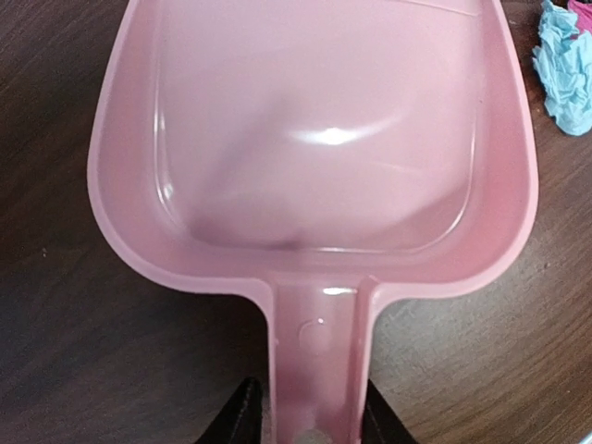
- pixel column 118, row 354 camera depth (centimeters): 11.2
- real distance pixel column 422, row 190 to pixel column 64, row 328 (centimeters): 16.5
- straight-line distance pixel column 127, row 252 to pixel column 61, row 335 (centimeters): 8.8
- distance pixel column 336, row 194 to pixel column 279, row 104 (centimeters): 3.8
